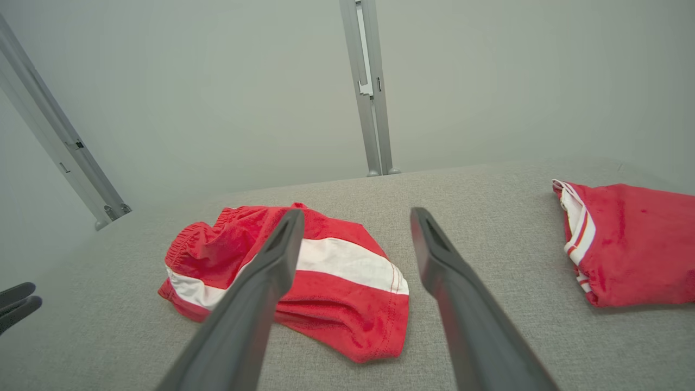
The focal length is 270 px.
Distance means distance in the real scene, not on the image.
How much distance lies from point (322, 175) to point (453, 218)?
0.554 meters

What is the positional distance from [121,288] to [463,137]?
78.4cm

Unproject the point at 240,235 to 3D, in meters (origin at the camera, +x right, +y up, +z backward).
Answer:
(-0.111, -0.043, -0.275)

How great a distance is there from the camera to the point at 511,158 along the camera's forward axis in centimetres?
73.4

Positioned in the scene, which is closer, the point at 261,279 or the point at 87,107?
the point at 261,279

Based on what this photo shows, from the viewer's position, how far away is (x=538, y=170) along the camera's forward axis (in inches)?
17.22

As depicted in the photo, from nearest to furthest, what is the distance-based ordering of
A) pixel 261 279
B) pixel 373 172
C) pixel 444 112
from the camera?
pixel 261 279 → pixel 444 112 → pixel 373 172

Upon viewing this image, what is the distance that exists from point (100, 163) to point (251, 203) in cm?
86.2

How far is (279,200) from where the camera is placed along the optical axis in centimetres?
49.5

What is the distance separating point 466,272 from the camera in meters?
0.076

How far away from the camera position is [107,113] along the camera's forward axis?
83.5cm

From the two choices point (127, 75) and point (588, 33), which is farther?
point (127, 75)

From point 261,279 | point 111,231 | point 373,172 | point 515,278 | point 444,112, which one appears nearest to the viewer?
point 261,279

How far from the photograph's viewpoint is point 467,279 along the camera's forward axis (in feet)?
0.243

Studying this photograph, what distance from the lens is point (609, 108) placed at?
2.063 feet

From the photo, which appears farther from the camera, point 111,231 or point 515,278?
point 111,231

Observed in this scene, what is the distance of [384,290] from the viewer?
24.8 cm

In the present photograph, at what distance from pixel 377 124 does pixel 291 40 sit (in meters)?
0.305

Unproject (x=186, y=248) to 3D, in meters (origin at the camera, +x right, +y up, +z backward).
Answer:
(-0.160, -0.054, -0.262)

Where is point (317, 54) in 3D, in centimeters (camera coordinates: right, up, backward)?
(-7.7, 35.4, -67.4)

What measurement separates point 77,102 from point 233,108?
55.2 cm

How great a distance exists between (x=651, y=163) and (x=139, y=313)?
3.717 ft

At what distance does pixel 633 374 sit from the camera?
0.180 metres
